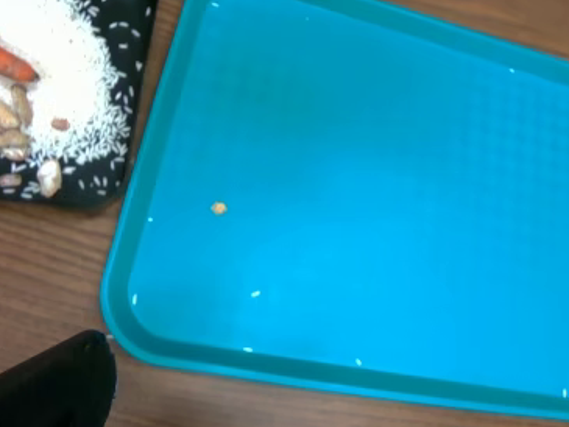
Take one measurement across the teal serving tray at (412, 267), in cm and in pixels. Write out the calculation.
Real size ≈ 30.5 cm
Opposite edges: (349, 392), (456, 27)
Size in the image = √((456 - 349)² + (392 - 27)²) = 380 px
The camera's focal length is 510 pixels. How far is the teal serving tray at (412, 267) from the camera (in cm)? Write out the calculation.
Distance = focal length · real size / size in the image = 510 · 30.5 / 380 = 40.9 cm
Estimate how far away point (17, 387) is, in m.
0.070
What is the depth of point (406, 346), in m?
0.365
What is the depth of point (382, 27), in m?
0.428
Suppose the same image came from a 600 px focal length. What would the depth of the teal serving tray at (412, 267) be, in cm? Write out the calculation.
Distance = focal length · real size / size in the image = 600 · 30.5 / 380 = 48.2 cm
